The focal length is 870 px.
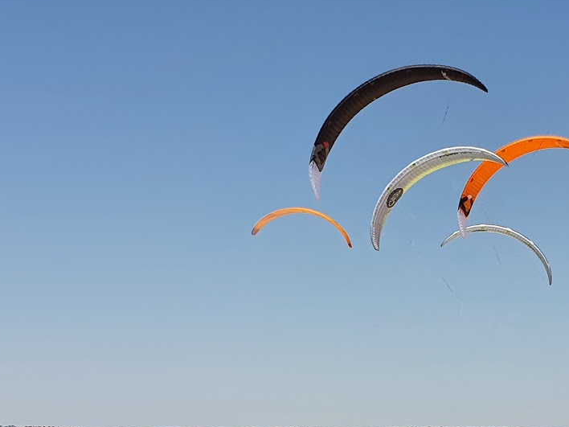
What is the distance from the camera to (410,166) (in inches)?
681

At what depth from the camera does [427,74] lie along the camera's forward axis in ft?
47.7

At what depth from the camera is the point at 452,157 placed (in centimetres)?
1663

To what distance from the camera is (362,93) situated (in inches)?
588

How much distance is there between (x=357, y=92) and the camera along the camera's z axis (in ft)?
48.9

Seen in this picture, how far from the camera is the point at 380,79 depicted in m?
14.7

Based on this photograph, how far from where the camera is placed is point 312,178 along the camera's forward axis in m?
15.5
